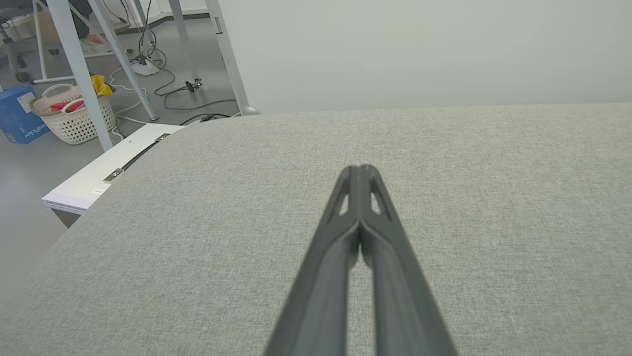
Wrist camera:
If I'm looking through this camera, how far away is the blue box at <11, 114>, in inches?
52.7 in
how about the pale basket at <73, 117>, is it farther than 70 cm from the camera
yes
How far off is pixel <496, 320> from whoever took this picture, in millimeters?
204 mm
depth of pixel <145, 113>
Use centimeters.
144.3 cm
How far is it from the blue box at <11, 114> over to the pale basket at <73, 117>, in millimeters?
320 mm
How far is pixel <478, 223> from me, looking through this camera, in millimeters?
259 mm
